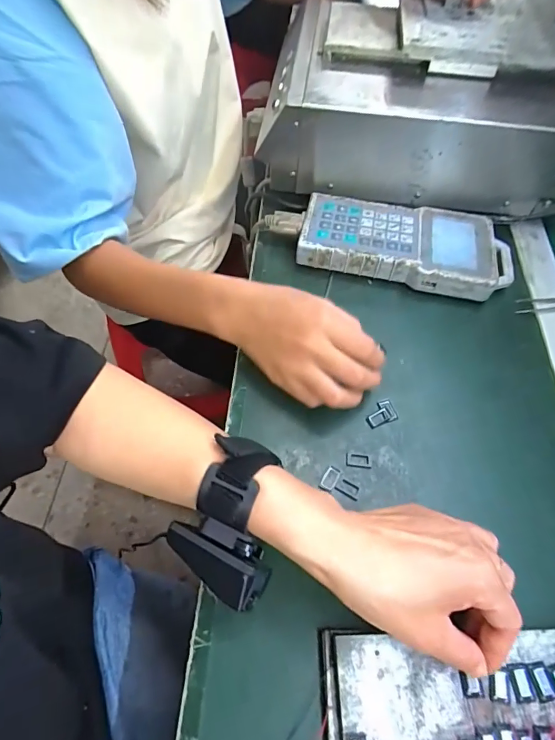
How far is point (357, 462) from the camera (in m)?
0.346
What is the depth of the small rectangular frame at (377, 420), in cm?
36.8
